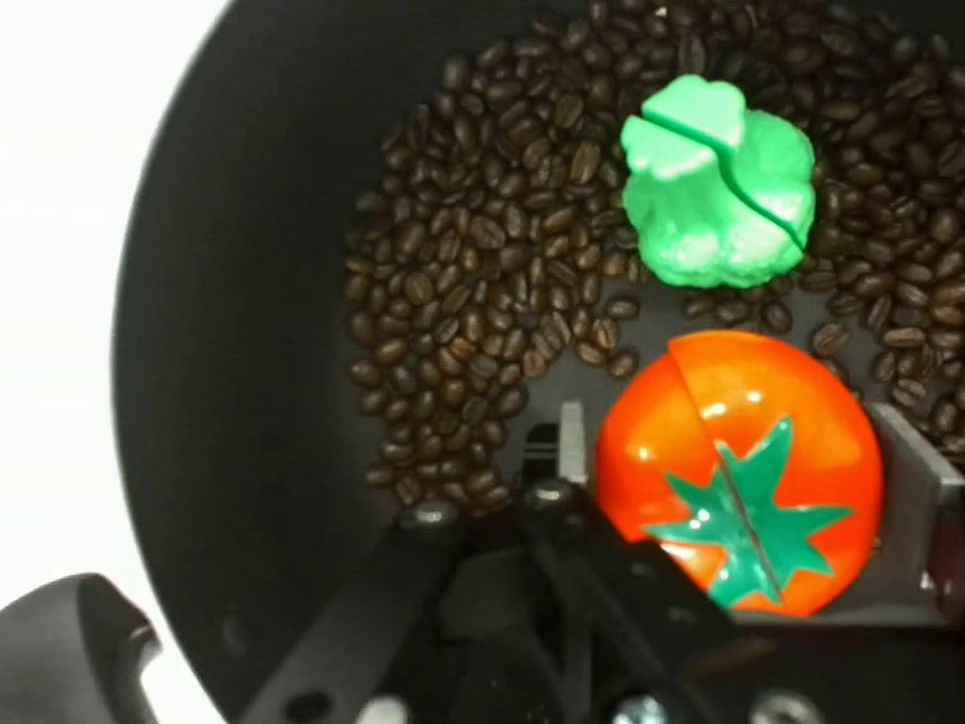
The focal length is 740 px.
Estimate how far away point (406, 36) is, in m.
0.192
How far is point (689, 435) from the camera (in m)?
0.140
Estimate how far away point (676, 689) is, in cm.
7.8
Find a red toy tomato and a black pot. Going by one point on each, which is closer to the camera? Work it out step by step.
Red toy tomato: at (738, 448), depth ≈ 13.8 cm
Black pot: at (246, 438), depth ≈ 19.2 cm
Depths: 13.8 < 19.2
Closer: red toy tomato
